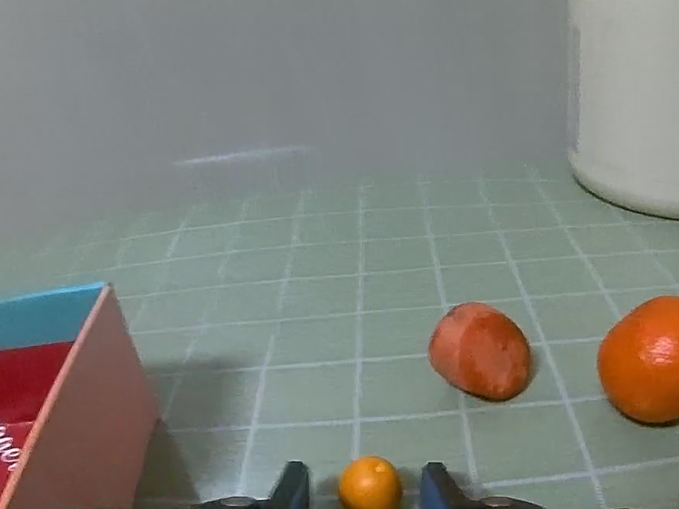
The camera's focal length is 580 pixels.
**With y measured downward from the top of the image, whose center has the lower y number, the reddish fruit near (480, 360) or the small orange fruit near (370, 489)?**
the reddish fruit

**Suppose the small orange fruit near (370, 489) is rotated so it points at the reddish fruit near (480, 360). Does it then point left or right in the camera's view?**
right

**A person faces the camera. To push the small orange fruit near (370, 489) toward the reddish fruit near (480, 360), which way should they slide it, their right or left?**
left

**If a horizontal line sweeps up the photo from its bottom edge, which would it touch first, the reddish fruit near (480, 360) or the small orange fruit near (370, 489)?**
the small orange fruit

